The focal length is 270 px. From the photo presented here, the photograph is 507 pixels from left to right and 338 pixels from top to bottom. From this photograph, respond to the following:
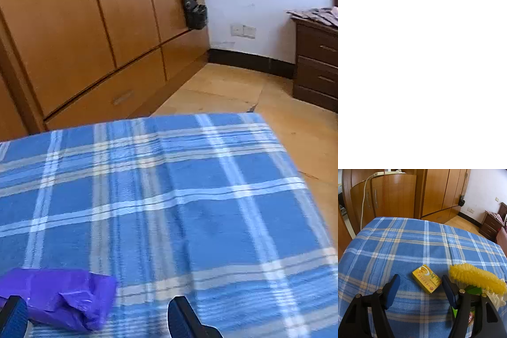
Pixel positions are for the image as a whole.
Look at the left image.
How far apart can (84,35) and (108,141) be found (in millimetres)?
749

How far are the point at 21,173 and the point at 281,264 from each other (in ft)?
0.756

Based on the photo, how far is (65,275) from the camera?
4.89 inches

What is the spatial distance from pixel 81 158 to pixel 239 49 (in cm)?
198.9

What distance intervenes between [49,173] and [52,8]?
71.4 centimetres

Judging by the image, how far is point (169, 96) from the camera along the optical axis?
5.117 feet

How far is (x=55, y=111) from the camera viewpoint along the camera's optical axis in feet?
2.675

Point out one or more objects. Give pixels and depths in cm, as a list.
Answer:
- purple bag (62, 297): 11.0 cm

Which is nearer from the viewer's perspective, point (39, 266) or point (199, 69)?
point (39, 266)

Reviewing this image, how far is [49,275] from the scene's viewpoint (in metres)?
0.126

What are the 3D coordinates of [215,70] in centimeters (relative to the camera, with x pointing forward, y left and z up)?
(192.1, -37.1, 73.3)

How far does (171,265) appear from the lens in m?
0.153

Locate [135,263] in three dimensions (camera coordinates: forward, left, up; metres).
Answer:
(0.155, 0.019, -0.056)

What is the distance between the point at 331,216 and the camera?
893 mm

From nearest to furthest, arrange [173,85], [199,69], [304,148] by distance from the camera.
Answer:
[304,148] < [173,85] < [199,69]

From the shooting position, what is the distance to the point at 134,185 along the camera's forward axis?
208mm

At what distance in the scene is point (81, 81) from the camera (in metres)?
0.875

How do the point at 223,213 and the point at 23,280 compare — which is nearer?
the point at 23,280
